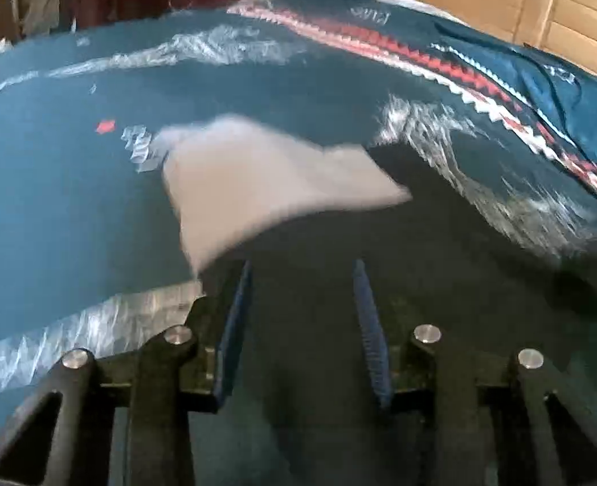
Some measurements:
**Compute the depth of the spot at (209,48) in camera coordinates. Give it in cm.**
64.6 centimetres.

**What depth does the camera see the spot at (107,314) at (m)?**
0.220 metres.

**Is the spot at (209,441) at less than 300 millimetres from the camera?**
Yes.

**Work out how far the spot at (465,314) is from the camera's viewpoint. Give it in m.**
0.242 metres.

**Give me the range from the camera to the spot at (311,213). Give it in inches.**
10.9 inches.

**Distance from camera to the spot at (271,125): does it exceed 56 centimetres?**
No.

